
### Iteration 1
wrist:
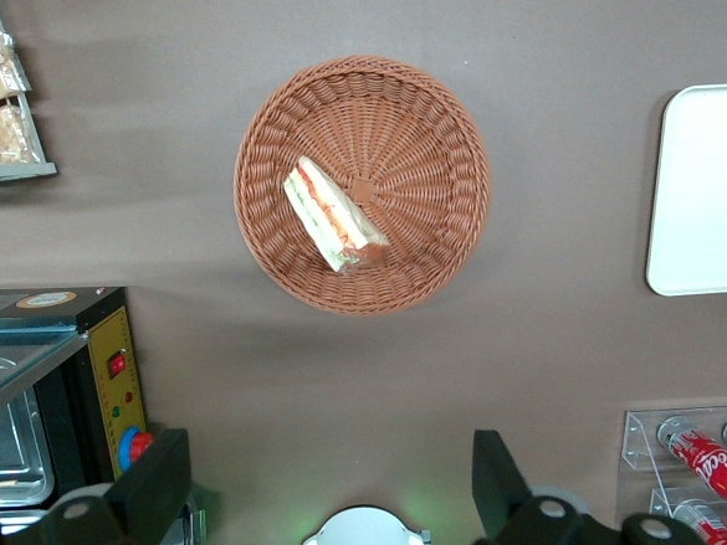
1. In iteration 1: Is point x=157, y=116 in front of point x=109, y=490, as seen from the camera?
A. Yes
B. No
B

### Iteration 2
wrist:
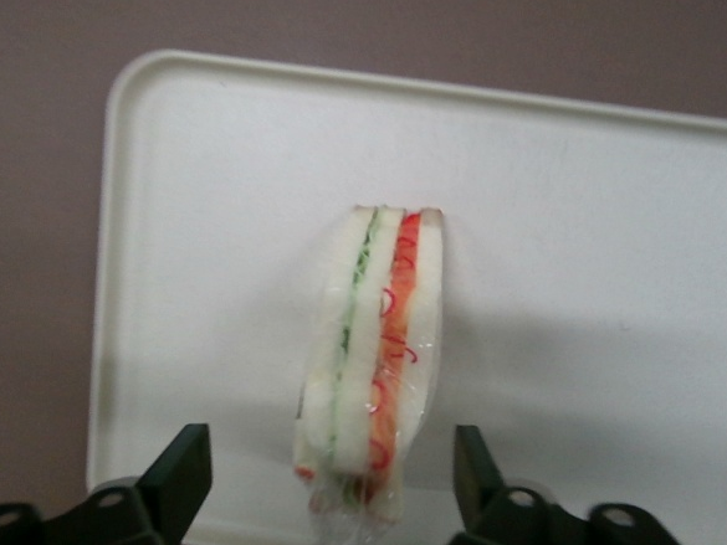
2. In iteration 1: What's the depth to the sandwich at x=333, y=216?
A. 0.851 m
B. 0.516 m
B
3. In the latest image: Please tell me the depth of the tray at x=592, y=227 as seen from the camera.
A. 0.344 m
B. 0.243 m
B
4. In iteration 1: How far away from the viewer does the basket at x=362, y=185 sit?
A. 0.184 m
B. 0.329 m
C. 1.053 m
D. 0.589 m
D
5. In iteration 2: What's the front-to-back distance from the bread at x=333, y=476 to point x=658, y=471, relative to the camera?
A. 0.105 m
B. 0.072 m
B
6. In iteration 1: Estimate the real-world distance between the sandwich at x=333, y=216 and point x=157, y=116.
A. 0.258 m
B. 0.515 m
A
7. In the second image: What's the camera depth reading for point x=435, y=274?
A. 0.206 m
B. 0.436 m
A
